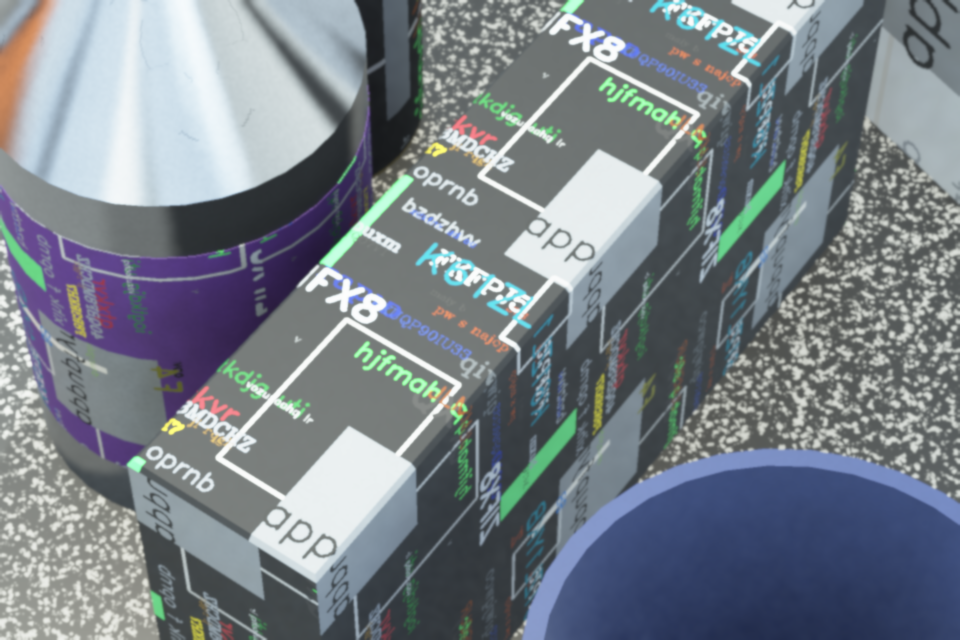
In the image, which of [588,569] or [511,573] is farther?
[511,573]

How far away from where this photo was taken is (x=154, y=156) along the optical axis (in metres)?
0.42

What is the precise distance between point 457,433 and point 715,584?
47mm

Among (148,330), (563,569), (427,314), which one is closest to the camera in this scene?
(563,569)

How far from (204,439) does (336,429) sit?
0.02 m

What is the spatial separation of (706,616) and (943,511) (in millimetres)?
47

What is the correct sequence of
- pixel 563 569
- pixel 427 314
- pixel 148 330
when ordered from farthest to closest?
pixel 148 330
pixel 427 314
pixel 563 569

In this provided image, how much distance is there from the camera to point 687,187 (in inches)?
17.47

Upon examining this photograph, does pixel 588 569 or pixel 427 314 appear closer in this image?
pixel 588 569

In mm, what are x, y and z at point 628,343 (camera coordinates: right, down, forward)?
(26, 4, 457)

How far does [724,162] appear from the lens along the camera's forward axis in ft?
1.49

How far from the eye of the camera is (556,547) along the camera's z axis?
47.9cm

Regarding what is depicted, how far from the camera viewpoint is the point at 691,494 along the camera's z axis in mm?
393

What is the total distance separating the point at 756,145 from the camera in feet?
1.53

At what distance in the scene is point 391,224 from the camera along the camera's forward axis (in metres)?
0.43

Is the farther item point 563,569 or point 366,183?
point 366,183

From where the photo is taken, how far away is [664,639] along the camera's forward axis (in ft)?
1.36

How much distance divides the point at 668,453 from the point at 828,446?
0.102 feet

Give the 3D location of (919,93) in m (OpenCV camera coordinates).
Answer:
(0.090, -0.046, 0.538)

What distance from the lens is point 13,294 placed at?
531mm

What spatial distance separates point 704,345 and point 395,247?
0.308ft

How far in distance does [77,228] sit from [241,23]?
0.145ft

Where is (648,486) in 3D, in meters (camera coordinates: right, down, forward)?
(0.025, 0.025, 0.389)
